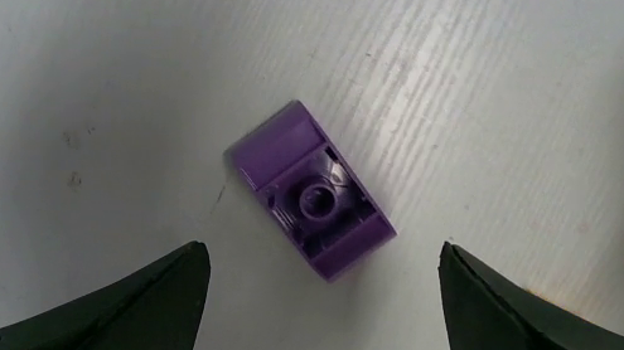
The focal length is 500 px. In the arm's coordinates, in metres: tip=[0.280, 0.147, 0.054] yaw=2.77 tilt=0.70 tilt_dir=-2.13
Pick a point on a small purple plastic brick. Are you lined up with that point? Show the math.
Small purple plastic brick: pixel (314, 194)
Where the gripper would land, going straight down: (315, 232)
Error right in the picture ~ -0.001 m
Error up in the picture ~ 0.013 m
Picture right, in the arm's axes = (cos(yaw), sin(yaw)) = (cos(2.77), sin(2.77)) = (-0.932, 0.363)
Picture up, in the arm's axes = (-sin(yaw), cos(yaw)) = (-0.363, -0.932)
Move = error right * picture right + error up * picture up = -0.001 * (-0.932, 0.363) + 0.013 * (-0.363, -0.932) = (-0.004, -0.012) m
Target = tip + move = (0.280, 0.147) + (-0.004, -0.012) = (0.276, 0.135) m
Distance to move = sqrt((-0.004)**2 + (-0.012)**2) = 0.013 m
Lined up (within 0.02 m)? 0.013 < 0.02, so yes
